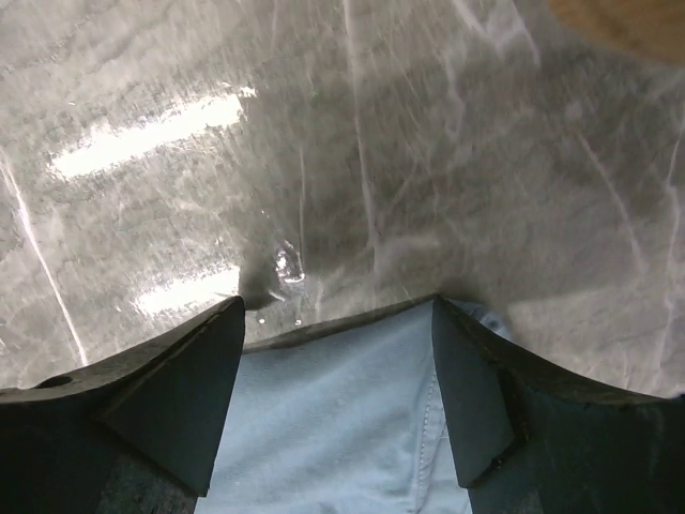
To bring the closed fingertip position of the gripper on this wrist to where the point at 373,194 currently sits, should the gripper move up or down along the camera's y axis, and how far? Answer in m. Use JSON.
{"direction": "up", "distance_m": 0.037}

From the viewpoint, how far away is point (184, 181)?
13.3 centimetres

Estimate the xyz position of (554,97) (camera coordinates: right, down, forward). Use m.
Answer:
(0.058, -0.044, 0.118)

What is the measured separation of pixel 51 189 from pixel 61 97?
0.03m

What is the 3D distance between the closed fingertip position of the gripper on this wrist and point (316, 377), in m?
0.04

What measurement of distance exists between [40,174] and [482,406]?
0.480 feet

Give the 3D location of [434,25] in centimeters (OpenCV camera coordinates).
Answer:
(2.2, -6.1, 11.1)

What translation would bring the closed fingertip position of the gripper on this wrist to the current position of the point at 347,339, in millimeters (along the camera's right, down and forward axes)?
(4, 14, 10)

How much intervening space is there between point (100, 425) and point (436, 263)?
0.349ft

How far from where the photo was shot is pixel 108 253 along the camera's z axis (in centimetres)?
14.5

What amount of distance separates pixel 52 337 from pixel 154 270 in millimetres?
57

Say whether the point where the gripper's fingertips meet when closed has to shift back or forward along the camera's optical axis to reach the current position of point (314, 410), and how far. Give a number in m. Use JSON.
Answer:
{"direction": "forward", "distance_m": 0.026}

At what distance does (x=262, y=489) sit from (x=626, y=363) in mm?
168

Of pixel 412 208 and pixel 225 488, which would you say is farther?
pixel 225 488

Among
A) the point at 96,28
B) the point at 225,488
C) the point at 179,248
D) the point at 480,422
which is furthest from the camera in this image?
the point at 225,488

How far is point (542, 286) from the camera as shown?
0.15m

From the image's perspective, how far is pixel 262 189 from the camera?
0.437 feet

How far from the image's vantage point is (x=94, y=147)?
0.13 meters

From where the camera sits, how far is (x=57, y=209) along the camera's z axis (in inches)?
5.43

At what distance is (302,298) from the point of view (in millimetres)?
151

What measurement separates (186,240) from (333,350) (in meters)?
0.07

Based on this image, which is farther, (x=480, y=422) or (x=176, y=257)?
(x=176, y=257)

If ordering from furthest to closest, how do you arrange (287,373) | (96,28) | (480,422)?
1. (287,373)
2. (96,28)
3. (480,422)

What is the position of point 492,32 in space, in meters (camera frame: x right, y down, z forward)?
(0.038, -0.059, 0.111)

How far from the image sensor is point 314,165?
5.09 inches

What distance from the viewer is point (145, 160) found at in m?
0.13

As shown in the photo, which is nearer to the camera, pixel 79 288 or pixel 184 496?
pixel 184 496
